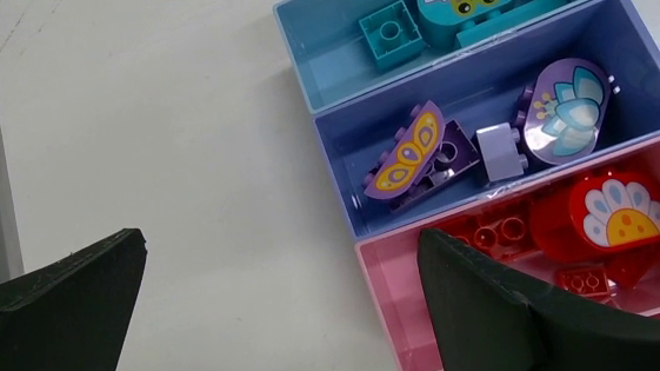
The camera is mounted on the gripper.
Robot, is the purple-blue container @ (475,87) under 8.7 centimetres from your finger tips? Format: JSON -> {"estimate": false}
How distant is the pink tray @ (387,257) from the gripper fingertips? Give it in cm. A rough figure will do. Format: JSON -> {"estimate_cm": 17}
